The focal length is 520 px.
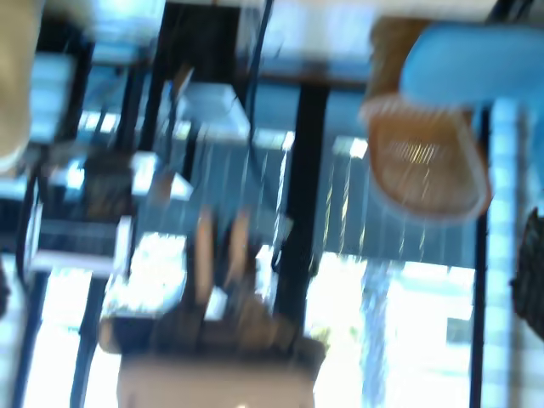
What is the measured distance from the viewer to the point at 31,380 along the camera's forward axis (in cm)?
244.8

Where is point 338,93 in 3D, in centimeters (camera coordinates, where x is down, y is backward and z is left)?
(-58.1, -265.6, -35.2)

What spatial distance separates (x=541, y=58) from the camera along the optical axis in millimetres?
1548

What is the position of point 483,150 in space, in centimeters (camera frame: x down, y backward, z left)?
(-25.2, -232.9, -95.3)

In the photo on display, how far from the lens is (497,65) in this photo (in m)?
1.59

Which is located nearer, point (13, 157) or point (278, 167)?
point (13, 157)

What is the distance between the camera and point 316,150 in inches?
103.15

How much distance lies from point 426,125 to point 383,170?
0.28m

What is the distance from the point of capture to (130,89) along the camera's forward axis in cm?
227.3

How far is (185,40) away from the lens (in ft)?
5.84

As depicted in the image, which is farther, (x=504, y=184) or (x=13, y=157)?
(x=504, y=184)

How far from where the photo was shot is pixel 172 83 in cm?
178.2

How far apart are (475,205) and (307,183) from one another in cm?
78.3

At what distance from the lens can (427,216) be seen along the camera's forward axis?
237.1 cm

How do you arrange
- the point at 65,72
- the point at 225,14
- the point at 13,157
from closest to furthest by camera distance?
1. the point at 13,157
2. the point at 225,14
3. the point at 65,72

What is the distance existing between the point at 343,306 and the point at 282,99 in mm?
1117

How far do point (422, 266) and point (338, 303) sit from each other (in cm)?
46.8

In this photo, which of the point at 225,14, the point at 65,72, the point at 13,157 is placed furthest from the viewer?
the point at 65,72

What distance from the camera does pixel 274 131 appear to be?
2.65m

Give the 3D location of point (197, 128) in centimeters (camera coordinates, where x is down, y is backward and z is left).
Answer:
(-33.4, -219.8, 30.7)

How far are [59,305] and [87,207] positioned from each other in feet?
2.07

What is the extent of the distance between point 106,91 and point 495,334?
2.05 meters

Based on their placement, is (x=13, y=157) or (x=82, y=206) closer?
(x=13, y=157)
